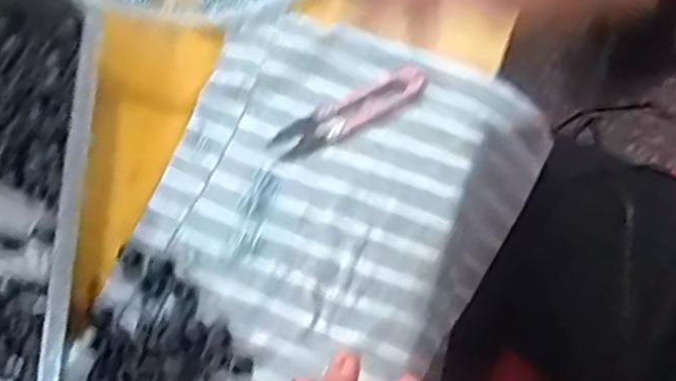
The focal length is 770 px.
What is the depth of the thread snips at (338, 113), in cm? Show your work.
Endpoints: (271, 151), (426, 77)
Actual size: about 10.6 cm
Size in the image = sqrt((426 - 271)^2 + (151 - 77)^2) = 172 px
Depth = focal length * actual size / size in the image = 770 * 10.6 / 172 = 47.5 cm
